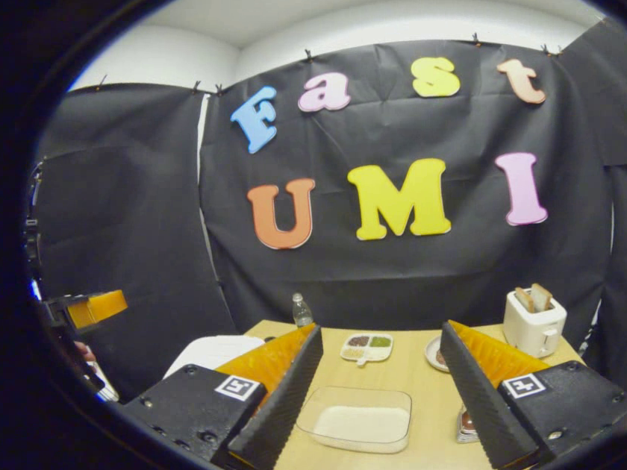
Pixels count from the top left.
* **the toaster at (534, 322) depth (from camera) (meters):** 0.339
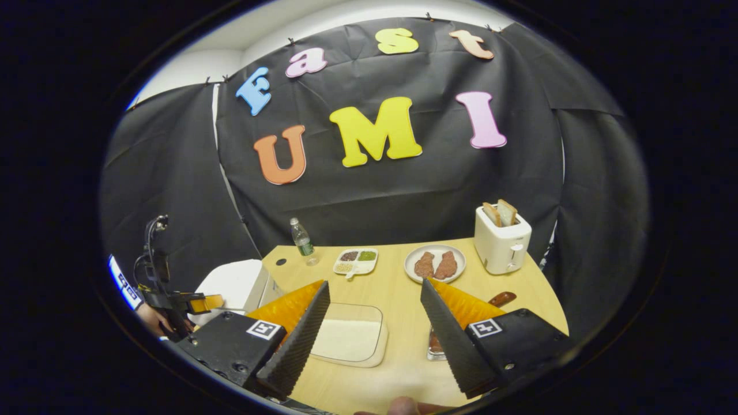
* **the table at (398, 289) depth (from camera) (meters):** 0.498
